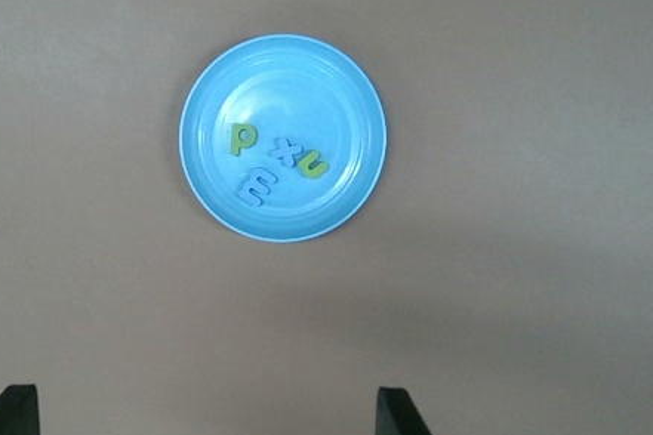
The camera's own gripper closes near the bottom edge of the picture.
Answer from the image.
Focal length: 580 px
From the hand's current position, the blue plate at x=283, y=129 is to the right.
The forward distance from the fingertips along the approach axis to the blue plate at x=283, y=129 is 42 centimeters.
